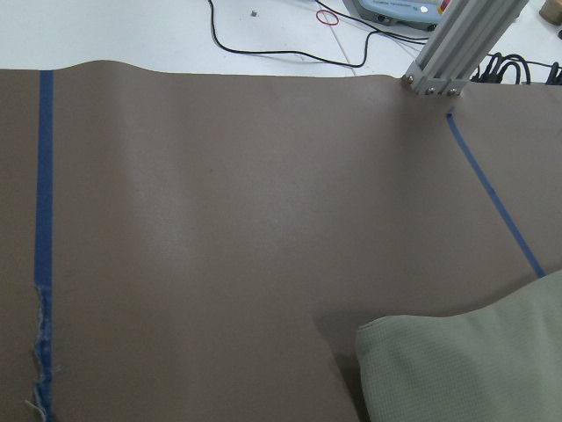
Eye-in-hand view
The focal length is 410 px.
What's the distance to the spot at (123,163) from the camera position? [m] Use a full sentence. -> The distance between the lens and the spot at (123,163) is 0.316 metres.
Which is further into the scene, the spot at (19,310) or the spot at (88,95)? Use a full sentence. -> Comparing the spot at (19,310) with the spot at (88,95), the object at greater depth is the spot at (88,95).
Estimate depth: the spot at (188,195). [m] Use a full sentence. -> The spot at (188,195) appears at a camera distance of 0.316 metres.
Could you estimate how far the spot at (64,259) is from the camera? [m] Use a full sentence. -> The spot at (64,259) appears at a camera distance of 0.265 metres.
